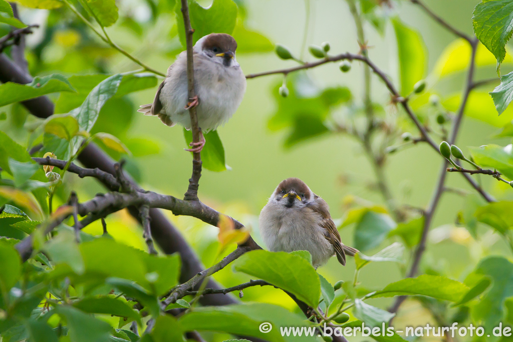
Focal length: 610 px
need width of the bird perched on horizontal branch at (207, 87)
6.1 cm.

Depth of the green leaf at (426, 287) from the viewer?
36.0 cm.

